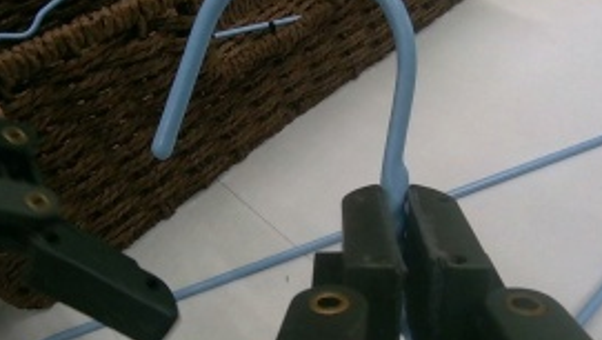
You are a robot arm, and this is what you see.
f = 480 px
Relative to the camera, pixel (118, 47) sits at a depth of two hundred fifteen millimetres.
The distance from pixel (27, 27) to pixel (83, 56) is two hundred seventy millimetres.
Pixel (83, 56) sits two hundred five millimetres from the camera.
